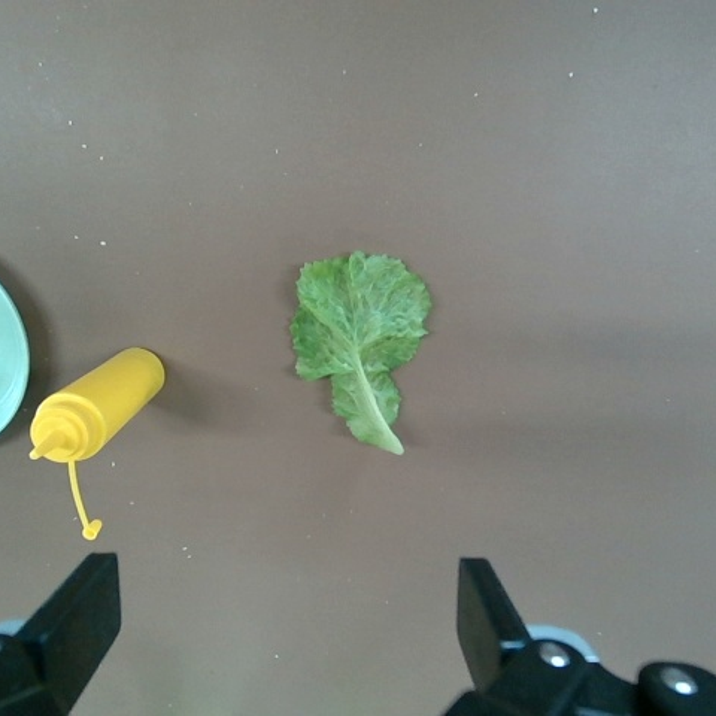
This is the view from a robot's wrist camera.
Would turning the camera to the right make the yellow squeeze bottle at 84,413 drift toward the edge of the frame?
yes

On which side should I place a label so it stays clear of the yellow squeeze bottle at 84,413, left or right?
right

